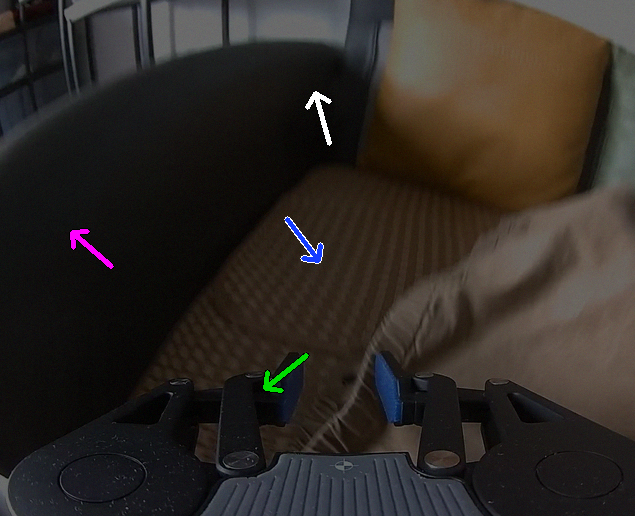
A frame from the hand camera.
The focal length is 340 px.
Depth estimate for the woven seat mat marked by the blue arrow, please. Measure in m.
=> 0.415
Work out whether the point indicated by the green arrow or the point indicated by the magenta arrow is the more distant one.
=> point indicated by the magenta arrow
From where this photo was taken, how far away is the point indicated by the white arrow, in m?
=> 0.576
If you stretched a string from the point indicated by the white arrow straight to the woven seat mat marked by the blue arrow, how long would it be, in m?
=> 0.345
